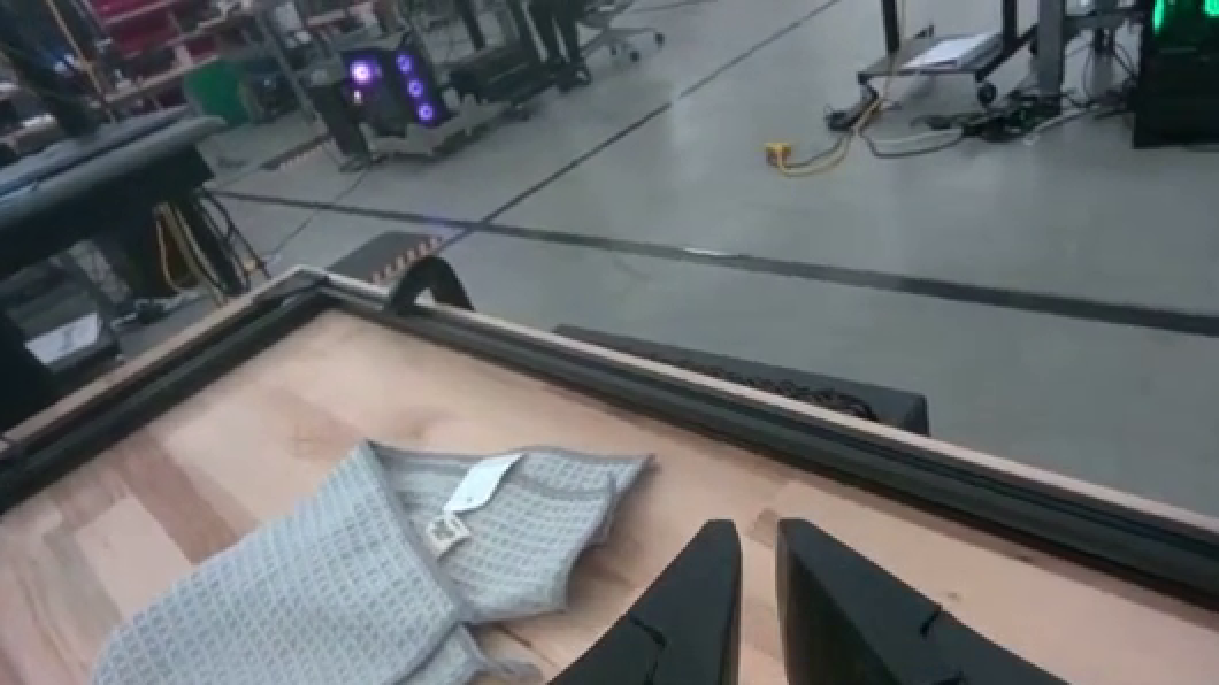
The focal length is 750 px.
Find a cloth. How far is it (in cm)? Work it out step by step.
Position in the image: (320, 617)
Opposite edges: (116, 630), (605, 531)
Size in pixels = sqrt((605 - 116)^2 + (630 - 531)^2) = 499 px
Real size ≈ 25.6 cm
Distance from the camera = focal length * real size / size in pixels = 750 * 25.6 / 499 = 38.5 cm
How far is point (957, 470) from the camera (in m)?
0.332
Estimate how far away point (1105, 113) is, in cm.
254.2
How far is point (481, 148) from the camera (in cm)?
446.5
